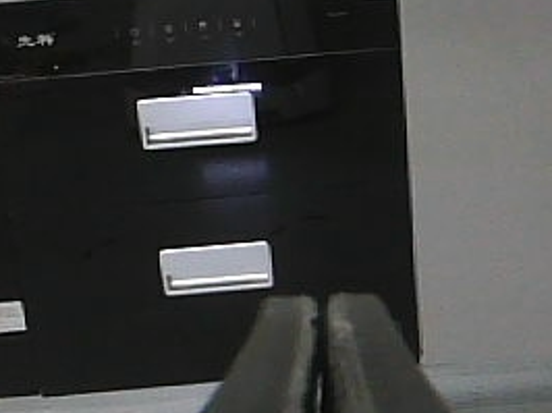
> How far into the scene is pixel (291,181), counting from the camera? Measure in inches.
59.3 in
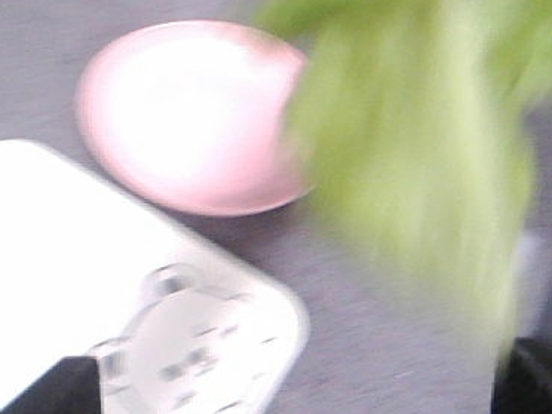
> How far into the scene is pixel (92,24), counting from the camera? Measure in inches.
24.8 in
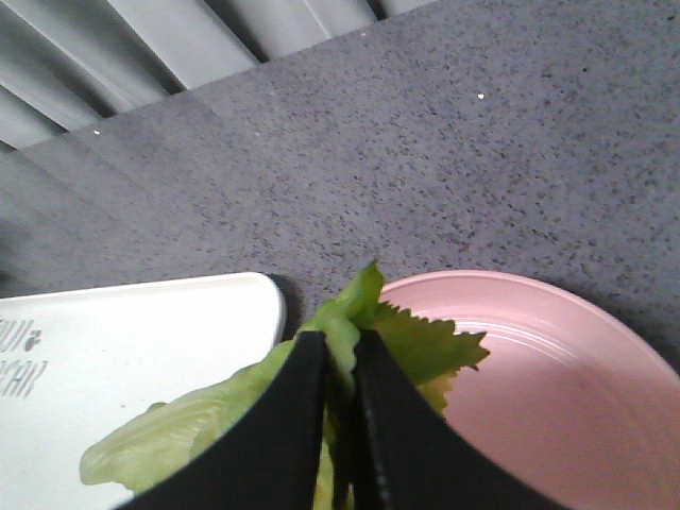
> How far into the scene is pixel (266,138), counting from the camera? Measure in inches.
17.3 in
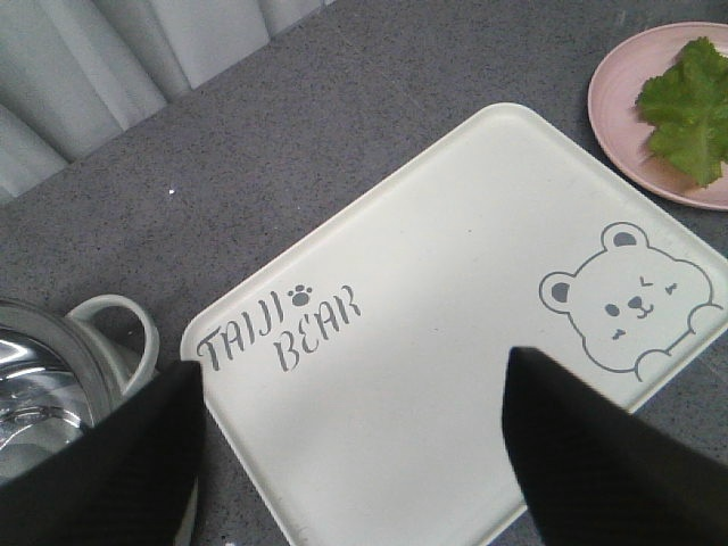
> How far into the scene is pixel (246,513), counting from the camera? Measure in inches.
16.1 in
